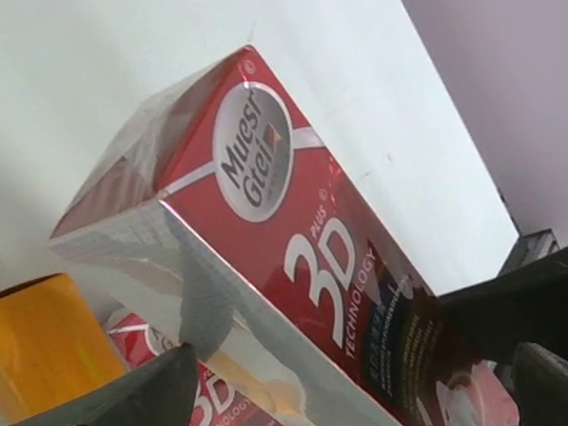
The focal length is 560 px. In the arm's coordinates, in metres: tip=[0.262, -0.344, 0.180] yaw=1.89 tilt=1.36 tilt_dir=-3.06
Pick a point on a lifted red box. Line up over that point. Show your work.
Lifted red box: pixel (282, 229)
Going straight down, the gripper lands at: (347, 358)
Error right in the image ~ -0.028 m
Error up in the image ~ 0.027 m
Image right, in the arm's axes = (cos(yaw), sin(yaw)) = (cos(1.89), sin(1.89)) = (-0.314, 0.949)
Image up, in the arm's axes = (-sin(yaw), cos(yaw)) = (-0.949, -0.314)
Move = error right * image right + error up * image up = -0.028 * (-0.314, 0.949) + 0.027 * (-0.949, -0.314) = (-0.017, -0.035) m
Target = tip + move = (0.262, -0.344) + (-0.017, -0.035) = (0.245, -0.379) m
Distance to move = sqrt((-0.017)**2 + (-0.035)**2) = 0.039 m
Lined up before moving (within 0.02 m)? 0.039 >= 0.02, so no
